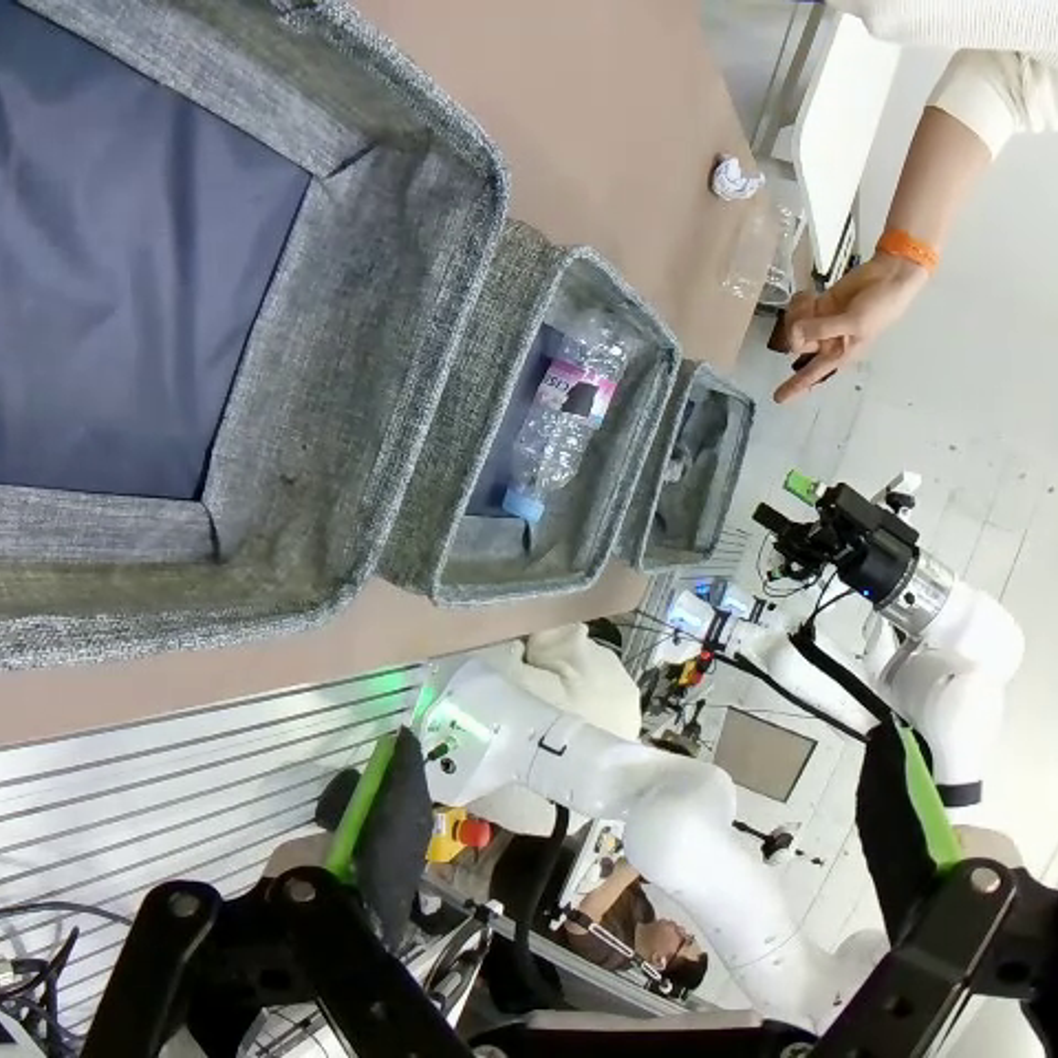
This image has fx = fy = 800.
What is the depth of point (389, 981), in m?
0.083
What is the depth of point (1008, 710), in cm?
331.9
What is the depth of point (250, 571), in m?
0.353
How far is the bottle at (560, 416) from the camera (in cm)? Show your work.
True span ≈ 4.9 cm
Endpoints: (534, 404), (592, 431)
Apparent span = sqrt((592 - 534)^2 + (431 - 404)^2) = 64 px
Distance = focal length * true span / apparent span = 800 * 4.9 / 64 = 61.3 cm
